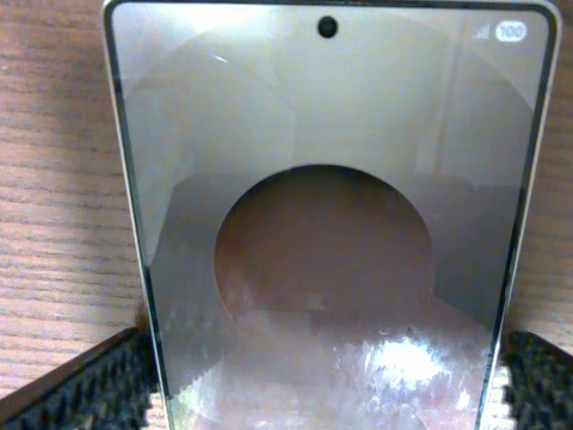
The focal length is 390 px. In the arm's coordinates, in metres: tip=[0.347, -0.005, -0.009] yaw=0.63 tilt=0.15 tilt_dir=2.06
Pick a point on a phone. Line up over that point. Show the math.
Phone: pixel (330, 121)
Going straight down, the gripper lands at: (336, 353)
Error right in the picture ≈ -0.002 m
Error up in the picture ≈ 0.056 m
Picture right, in the arm's axes = (cos(yaw), sin(yaw)) = (cos(0.63), sin(0.63)) = (0.808, 0.589)
Picture up, in the arm's axes = (-sin(yaw), cos(yaw)) = (-0.589, 0.808)
Move = error right × picture right + error up × picture up = -0.002 × (0.808, 0.589) + 0.056 × (-0.589, 0.808) = (-0.035, 0.044) m
Target = tip + move = (0.347, -0.005) + (-0.035, 0.044) = (0.312, 0.039) m
Distance to move = √((-0.035)² + 0.044²) = 0.056 m
Lined up to begin with (within 0.02 m)? 0.056 ≥ 0.02, so no
